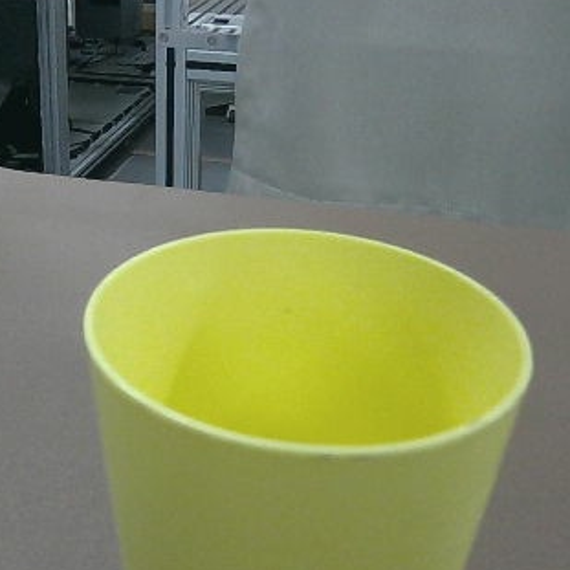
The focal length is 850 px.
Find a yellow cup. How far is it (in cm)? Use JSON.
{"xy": [308, 391], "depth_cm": 19.7}
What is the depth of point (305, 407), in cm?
19.8
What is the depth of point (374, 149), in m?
1.01
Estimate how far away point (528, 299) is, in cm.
35.6
